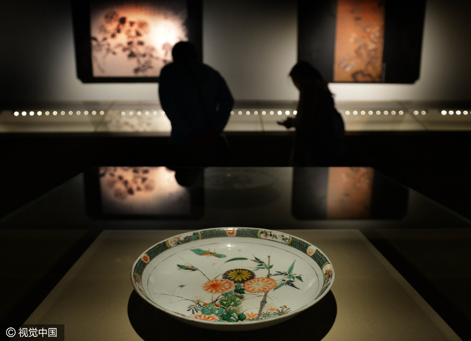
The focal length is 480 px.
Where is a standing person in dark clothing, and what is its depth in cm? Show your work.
Position in the image: (195, 108)
Opposite edges: (182, 41), (204, 165)
Span in pixels = √((204 − 182)² + (165 − 41)²) = 126 px
Physical span ≈ 94.2 cm
Distance from the camera = focal length × physical span ÷ span in pixels = 480 × 94.2 ÷ 126 = 358.9 cm
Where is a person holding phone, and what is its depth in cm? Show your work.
Position in the image: (315, 121)
Opposite edges: (306, 62), (322, 165)
Span in pixels = √((322 − 306)² + (165 − 62)²) = 104 px
Physical span ≈ 76.2 cm
Distance from the camera = focal length × physical span ÷ span in pixels = 480 × 76.2 ÷ 104 = 351.7 cm
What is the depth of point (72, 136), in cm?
417.7
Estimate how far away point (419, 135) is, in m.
4.193
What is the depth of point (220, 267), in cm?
148.0
